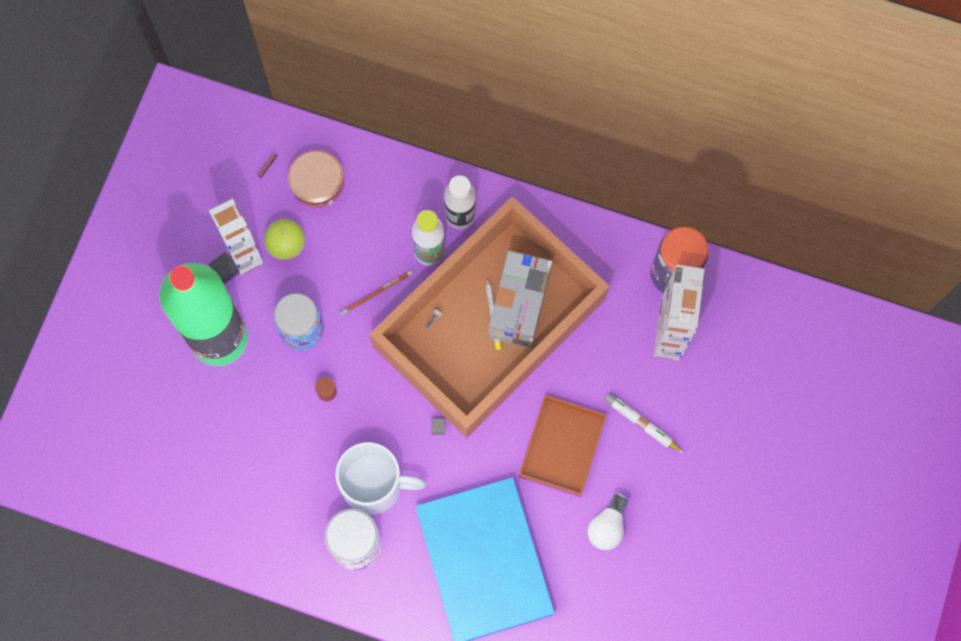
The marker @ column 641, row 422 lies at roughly two hundred twenty-five centimetres from the camera.
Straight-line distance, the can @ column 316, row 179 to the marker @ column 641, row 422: sixty-two centimetres.
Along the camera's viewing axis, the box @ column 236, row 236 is two hundred seventeen centimetres out.
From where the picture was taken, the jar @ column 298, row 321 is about two hundred twenty-one centimetres away.
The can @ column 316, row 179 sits two hundred thirty-three centimetres from the camera.
